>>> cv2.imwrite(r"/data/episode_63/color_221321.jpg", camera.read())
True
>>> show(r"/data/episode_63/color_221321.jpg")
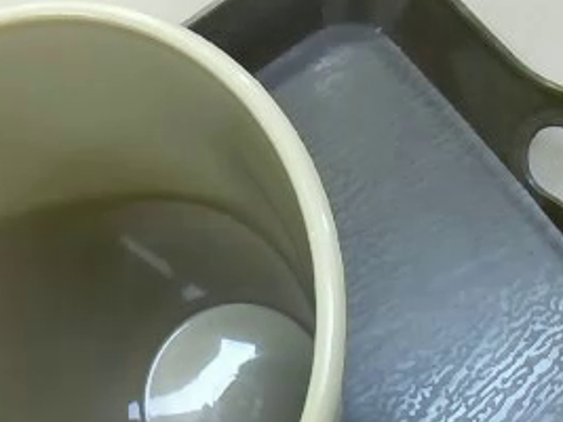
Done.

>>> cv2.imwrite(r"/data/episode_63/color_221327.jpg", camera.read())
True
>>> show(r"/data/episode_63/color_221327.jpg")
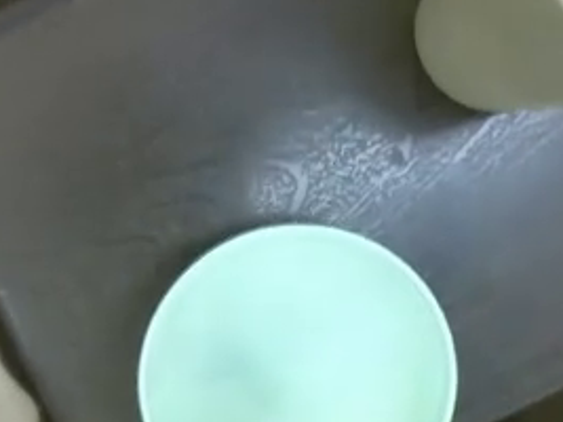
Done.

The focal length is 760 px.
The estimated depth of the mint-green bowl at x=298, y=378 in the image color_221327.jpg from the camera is 31.0cm.
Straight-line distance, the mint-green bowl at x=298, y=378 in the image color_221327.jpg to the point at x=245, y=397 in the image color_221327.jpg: 2.3cm.
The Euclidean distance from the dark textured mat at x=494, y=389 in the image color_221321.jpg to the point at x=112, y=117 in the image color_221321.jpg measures 16.0cm.
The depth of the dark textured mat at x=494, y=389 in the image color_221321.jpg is 23.3cm.
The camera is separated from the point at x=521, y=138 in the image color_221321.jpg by 24.8cm.
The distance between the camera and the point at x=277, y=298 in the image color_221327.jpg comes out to 29.8cm.
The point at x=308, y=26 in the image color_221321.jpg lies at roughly 27.6cm from the camera.
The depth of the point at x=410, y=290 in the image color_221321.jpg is 24.7cm.
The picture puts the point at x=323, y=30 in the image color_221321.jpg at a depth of 27.9cm.
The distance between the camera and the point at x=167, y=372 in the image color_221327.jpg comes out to 27.5cm.
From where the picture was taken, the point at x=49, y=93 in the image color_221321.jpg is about 12.0cm away.
